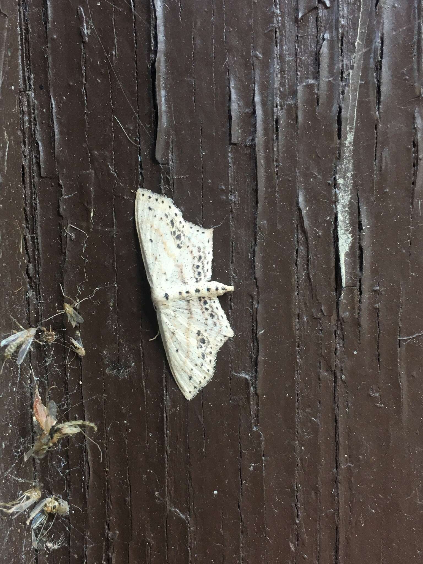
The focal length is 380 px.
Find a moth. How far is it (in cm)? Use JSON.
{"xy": [182, 290], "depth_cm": 4.7}
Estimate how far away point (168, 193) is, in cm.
4.5
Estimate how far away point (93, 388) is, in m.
0.047
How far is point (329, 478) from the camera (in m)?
0.045
